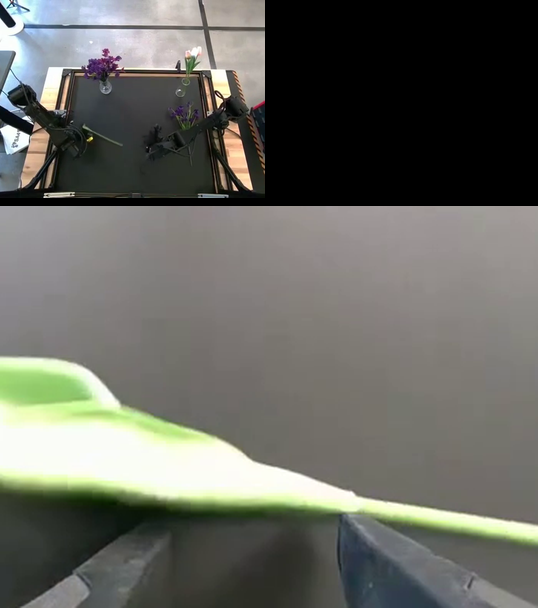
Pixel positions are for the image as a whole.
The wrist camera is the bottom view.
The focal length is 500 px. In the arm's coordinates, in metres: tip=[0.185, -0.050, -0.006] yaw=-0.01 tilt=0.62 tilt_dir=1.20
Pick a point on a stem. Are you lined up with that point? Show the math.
Stem: pixel (523, 533)
Spot straight below the gripper: (247, 541)
Gap right in the image ~ 0.081 m
Gap up in the image ~ 0.002 m
Image right, in the arm's axes = (cos(yaw), sin(yaw)) = (cos(-0.01), sin(-0.01)) = (1.000, -0.010)
Image up, in the arm's axes = (-sin(yaw), cos(yaw)) = (0.010, 1.000)
Move = gap right * image right + gap up * image up = 0.081 * (1.000, -0.010) + 0.002 * (0.010, 1.000) = (0.081, 0.001) m
Target = tip + move = (0.185, -0.050) + (0.081, 0.001) = (0.266, -0.049) m
Length of the move = sqrt(0.081**2 + 0.001**2) = 0.081 m
Lined up (within 0.02 m)? 0.081 >= 0.02, so no
